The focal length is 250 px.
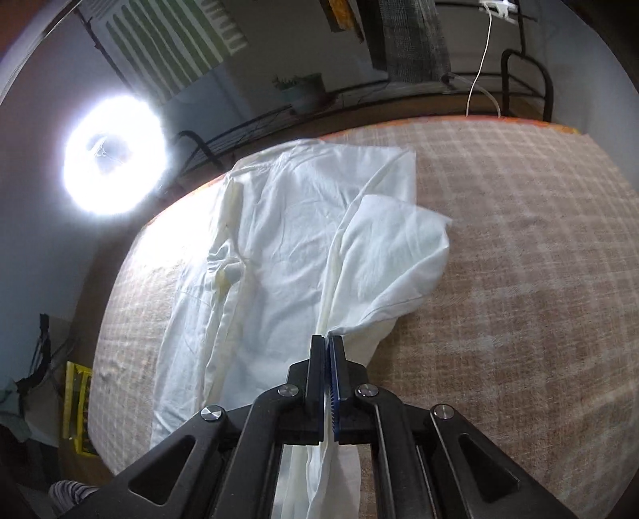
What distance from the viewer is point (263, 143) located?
75.8cm

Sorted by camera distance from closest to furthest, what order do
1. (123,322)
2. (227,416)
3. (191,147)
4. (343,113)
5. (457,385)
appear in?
(227,416) → (457,385) → (123,322) → (343,113) → (191,147)

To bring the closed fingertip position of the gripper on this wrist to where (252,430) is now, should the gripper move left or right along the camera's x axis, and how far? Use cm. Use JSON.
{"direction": "left", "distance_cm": 2.0}

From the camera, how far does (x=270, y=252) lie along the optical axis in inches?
10.71

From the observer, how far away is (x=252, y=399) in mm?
196

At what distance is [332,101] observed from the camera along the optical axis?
2.207ft

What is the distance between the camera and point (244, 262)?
10.91 inches

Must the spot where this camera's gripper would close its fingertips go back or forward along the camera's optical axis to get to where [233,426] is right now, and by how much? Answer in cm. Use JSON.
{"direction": "back", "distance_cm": 6.5}

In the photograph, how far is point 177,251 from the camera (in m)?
0.377

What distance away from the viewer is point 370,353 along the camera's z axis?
0.169m

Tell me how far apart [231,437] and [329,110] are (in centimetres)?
83.9

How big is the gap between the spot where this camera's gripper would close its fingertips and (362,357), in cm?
5.1

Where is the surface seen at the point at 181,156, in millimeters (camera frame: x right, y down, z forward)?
(-618, -538, 878)

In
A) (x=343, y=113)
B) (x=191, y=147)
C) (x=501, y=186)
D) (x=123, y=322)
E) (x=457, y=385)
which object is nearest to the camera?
(x=457, y=385)

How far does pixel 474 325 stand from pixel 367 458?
128mm

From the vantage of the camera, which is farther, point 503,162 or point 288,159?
point 288,159

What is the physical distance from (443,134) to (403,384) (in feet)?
1.097

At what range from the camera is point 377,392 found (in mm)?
76

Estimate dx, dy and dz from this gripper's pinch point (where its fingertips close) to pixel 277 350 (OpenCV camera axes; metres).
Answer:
(-0.039, 0.029, 0.083)

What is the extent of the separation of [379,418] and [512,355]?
0.151 meters

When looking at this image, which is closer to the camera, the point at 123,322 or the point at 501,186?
the point at 501,186

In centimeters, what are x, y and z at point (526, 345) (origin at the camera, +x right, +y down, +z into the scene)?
(16.2, 5.3, 13.7)

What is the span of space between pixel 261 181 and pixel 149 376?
0.329 m

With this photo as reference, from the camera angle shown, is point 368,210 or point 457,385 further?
point 368,210

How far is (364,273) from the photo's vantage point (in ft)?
0.609

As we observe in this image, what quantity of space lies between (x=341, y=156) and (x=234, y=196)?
17.5 cm

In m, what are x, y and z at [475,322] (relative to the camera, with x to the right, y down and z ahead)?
(0.122, 0.035, 0.163)
